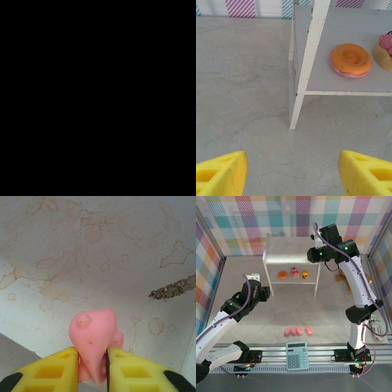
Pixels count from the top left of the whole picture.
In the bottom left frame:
Relative to the gripper's current aim, how far over and up or down is the pink pig seen at (93, 345)? Report lengths in millimetres. Reply in plain English.
Move the gripper 1 mm to the right and 14 mm up.
Depth reading at the pink pig seen at (93, 345)? Report lengths in millimetres. Reply in plain English.
Looks like 81 mm.
